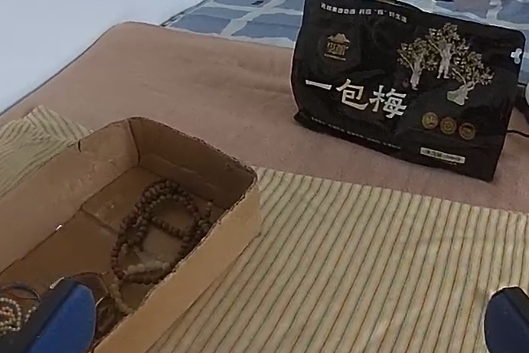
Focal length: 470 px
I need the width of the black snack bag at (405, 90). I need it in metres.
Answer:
0.150 metres
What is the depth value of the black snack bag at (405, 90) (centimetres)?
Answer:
46.0 centimetres
